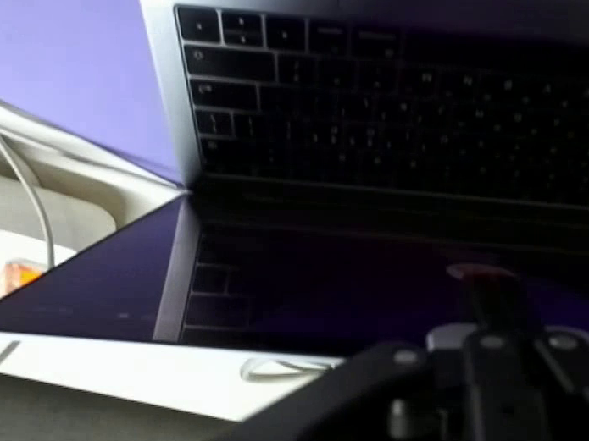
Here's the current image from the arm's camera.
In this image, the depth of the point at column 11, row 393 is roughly 63.3 cm.
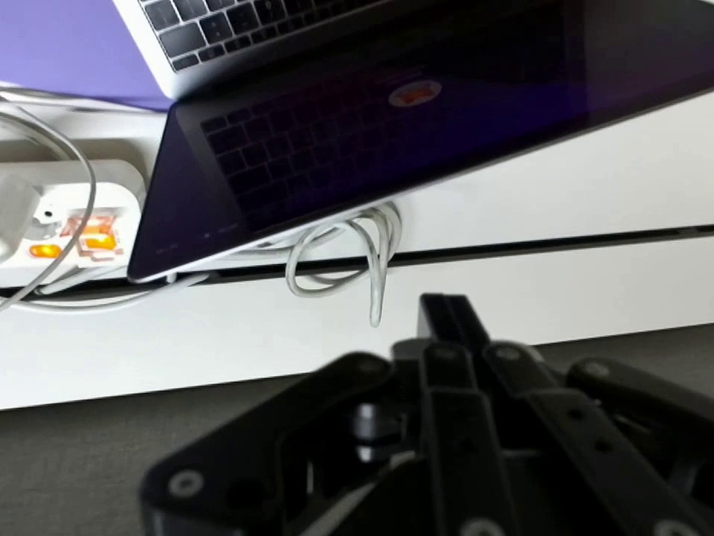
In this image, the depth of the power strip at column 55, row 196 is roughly 38.1 cm.
